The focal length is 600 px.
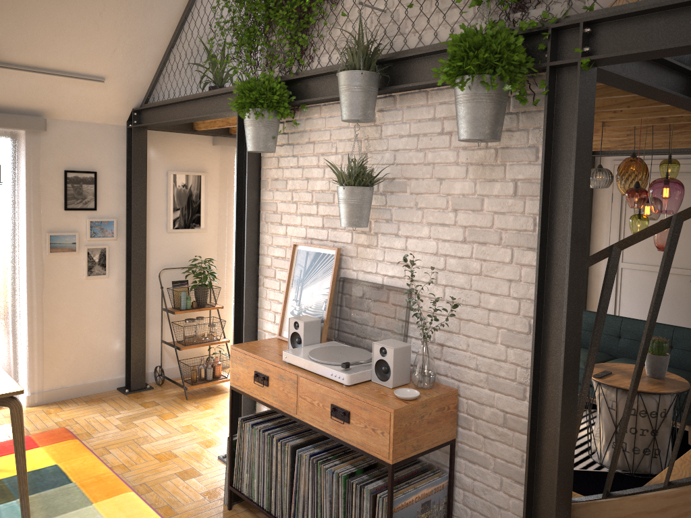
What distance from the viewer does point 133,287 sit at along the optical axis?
5280 mm

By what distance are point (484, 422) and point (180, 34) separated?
12.2 ft

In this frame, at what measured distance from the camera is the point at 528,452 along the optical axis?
94.3 inches

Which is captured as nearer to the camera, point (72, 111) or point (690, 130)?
point (690, 130)

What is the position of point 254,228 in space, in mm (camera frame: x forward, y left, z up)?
(3928, 596, 35)

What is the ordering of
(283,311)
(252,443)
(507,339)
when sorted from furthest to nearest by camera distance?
1. (283,311)
2. (252,443)
3. (507,339)

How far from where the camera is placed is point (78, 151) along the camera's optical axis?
505 centimetres

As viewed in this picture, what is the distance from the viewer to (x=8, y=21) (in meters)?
4.05

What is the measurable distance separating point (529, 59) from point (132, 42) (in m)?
3.34

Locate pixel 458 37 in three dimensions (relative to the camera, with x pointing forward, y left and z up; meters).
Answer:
(2.32, -0.44, 0.76)

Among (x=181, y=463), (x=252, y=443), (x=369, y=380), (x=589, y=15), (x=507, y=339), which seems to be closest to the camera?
(x=589, y=15)

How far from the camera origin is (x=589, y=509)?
2.43 m

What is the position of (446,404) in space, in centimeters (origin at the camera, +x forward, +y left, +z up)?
(268, -45, -76)

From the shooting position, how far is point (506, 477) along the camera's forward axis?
102 inches

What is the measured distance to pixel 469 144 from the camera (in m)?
2.68

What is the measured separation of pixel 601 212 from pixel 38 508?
626 cm

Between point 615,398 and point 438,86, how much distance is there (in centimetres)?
257

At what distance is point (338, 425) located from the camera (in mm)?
2698

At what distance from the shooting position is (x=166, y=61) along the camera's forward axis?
4841mm

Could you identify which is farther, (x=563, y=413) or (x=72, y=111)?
(x=72, y=111)

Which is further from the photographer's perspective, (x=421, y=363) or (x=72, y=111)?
(x=72, y=111)

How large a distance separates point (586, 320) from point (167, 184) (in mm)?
4173

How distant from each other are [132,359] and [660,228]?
4.49m
